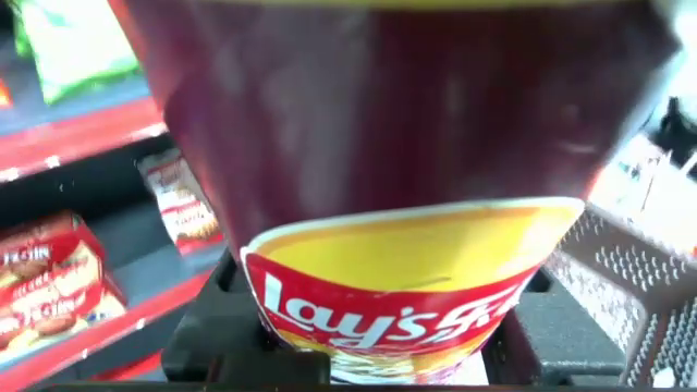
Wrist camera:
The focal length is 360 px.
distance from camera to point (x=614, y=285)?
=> 19.5 inches
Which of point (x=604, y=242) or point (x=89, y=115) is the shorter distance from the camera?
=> point (x=89, y=115)
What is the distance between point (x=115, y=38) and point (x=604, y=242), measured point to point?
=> 26.9 inches
